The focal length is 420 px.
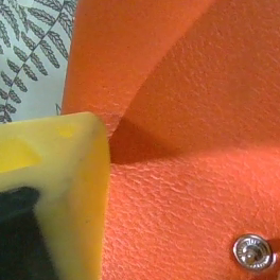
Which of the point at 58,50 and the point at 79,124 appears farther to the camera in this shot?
the point at 58,50

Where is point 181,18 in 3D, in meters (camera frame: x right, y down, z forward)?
(0.009, -0.025, 0.087)

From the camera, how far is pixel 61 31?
0.416 ft

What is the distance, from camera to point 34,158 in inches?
2.91

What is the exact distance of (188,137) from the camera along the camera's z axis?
89mm

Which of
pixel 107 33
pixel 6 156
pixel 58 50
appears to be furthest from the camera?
pixel 58 50

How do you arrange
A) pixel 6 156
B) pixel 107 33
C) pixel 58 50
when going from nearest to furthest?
pixel 6 156
pixel 107 33
pixel 58 50

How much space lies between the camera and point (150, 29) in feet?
0.300

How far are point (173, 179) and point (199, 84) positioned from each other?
0.071ft

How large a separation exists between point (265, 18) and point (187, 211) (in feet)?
0.143

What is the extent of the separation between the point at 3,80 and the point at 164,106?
74 mm

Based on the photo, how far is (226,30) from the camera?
82 millimetres

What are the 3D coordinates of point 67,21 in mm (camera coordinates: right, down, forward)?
(-20, -34, 125)

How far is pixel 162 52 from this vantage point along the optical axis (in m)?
0.090

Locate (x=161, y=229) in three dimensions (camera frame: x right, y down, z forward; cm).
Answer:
(0.5, 2.0, 9.5)

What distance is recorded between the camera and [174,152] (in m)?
0.091

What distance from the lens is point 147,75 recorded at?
9.3 cm

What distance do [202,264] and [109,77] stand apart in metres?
0.047

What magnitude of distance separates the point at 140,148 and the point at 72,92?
0.023m

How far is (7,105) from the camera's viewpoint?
0.145 meters

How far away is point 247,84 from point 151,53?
0.023 m

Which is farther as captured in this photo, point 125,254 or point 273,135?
point 125,254

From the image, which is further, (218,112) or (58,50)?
(58,50)
